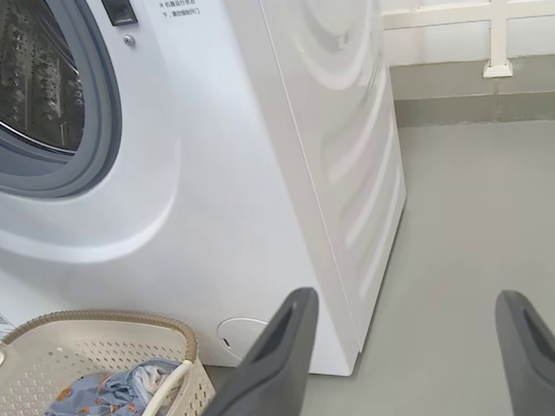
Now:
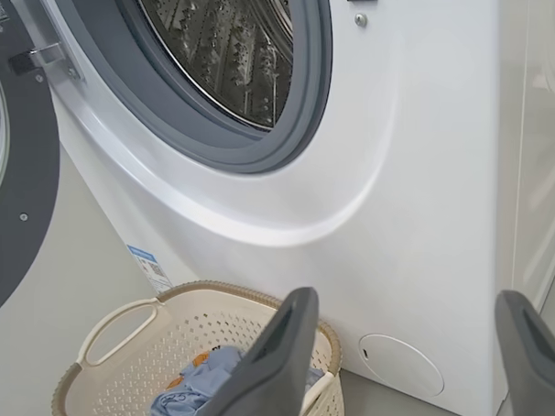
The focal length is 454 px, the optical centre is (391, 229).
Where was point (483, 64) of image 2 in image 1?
[230, 64]
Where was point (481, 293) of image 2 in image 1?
[295, 255]
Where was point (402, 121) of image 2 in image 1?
[185, 120]
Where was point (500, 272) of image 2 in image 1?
[306, 234]
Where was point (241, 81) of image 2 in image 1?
[53, 115]
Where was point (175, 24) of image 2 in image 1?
out of view
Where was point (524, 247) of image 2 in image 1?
[333, 214]
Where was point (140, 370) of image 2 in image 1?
out of view
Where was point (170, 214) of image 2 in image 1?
out of view
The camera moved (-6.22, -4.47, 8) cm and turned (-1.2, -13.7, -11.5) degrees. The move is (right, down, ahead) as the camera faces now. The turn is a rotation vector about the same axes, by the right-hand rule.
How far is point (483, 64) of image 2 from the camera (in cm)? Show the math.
Match in image 1: (230, 64)
Lens distortion: small
Without the rotation = (230, 64) rotated by (1.2, 13.7, 11.5) degrees = (378, 44)
Shift in x = 378 - 483 = -105 px
Pixels from centre = 378 - 391 = -13 px
Depth = (focal length * move right - pixels from centre * move ahead) / shift = (454 * (-6.22) - (-13) * 8) / (-105) = (-2823.88 - (-104)) / (-105) = -2719.88 / (-105) = 25.9 cm
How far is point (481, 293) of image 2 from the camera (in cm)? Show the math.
Match in image 1: (295, 255)
Lens distortion: small
Without the rotation = (295, 255) rotated by (1.2, 13.7, 11.5) degrees = (402, 237)
Shift in x = 402 - 481 = -79 px
Pixels from centre = 402 - 391 = 11 px
Depth = (focal length * move right - pixels from centre * move ahead) / shift = (454 * (-6.22) - 11 * 8) / (-79) = (-2823.88 - 88) / (-79) = -2911.88 / (-79) = 36.9 cm
